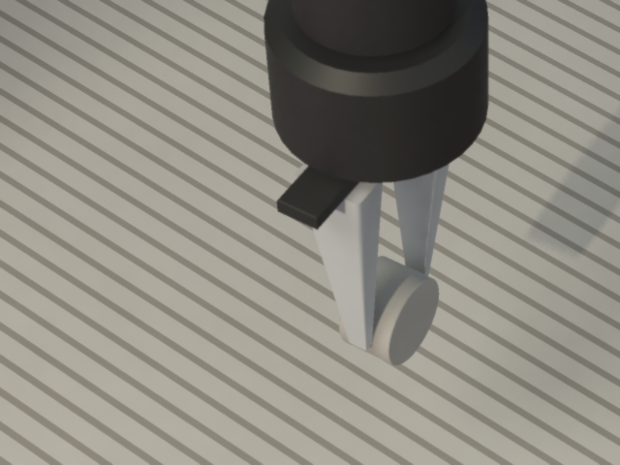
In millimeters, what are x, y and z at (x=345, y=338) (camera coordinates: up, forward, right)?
(-38, 822, 13)

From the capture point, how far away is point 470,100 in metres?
0.72

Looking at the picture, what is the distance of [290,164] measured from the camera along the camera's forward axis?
1007mm

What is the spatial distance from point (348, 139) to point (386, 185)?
28.9cm

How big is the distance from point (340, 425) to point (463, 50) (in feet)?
0.83

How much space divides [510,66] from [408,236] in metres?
0.25

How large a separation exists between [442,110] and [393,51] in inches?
1.05

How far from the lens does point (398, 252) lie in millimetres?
975

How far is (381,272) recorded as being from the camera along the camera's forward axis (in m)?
0.81

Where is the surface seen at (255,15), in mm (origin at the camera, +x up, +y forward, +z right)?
(101, 1067, -25)

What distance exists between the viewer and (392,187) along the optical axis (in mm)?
999

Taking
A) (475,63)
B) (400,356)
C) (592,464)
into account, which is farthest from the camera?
(592,464)

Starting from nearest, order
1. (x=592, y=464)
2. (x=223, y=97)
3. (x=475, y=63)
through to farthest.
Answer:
(x=475, y=63), (x=592, y=464), (x=223, y=97)

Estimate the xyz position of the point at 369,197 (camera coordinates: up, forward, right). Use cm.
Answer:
(1.1, 73.9, 1.9)

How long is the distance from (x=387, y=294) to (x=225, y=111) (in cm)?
24.0

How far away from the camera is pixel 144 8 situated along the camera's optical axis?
1069mm

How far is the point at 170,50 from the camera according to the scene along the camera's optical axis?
3.450 ft

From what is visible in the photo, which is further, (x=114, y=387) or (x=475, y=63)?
(x=114, y=387)

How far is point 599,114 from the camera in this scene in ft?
3.38

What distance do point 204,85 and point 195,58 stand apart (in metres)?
0.02

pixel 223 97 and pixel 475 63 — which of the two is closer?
pixel 475 63

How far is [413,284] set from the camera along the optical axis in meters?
0.81

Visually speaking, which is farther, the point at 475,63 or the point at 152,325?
the point at 152,325
